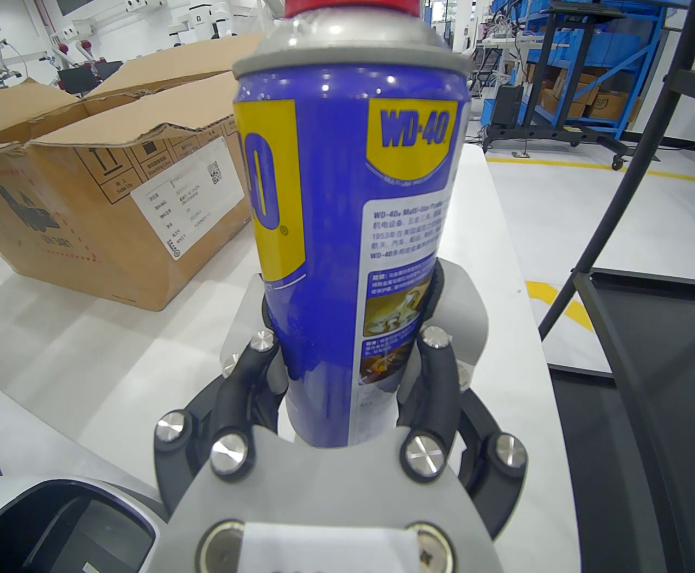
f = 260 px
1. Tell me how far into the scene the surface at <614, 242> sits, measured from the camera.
approximately 118 cm
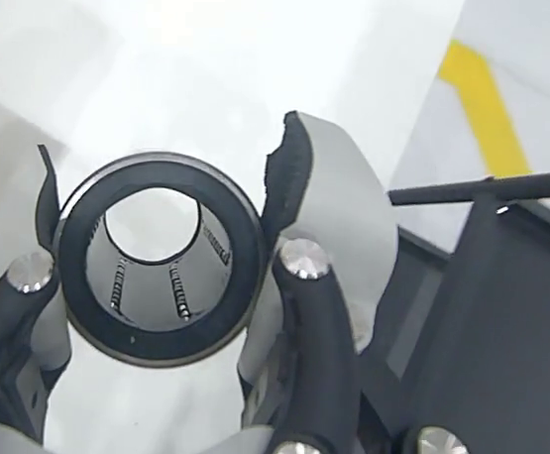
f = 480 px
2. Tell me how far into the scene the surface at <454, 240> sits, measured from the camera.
approximately 107 cm
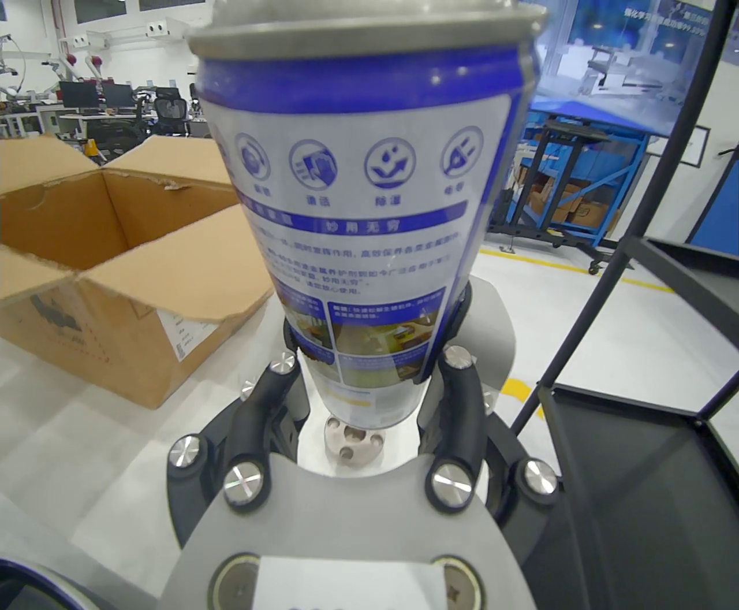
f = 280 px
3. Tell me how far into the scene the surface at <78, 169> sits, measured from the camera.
approximately 40 cm
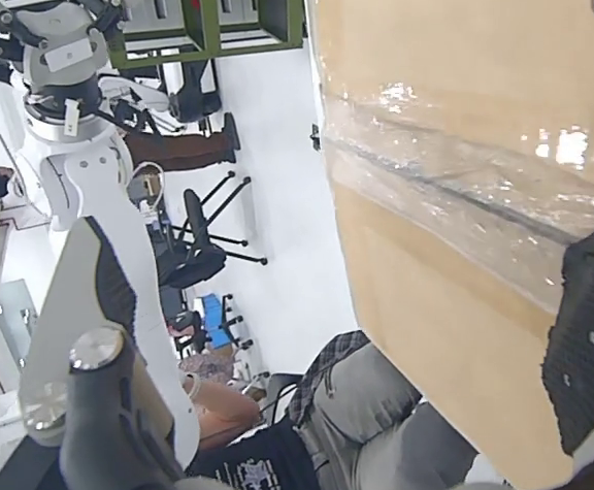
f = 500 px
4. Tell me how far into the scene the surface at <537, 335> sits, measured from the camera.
approximately 14 cm
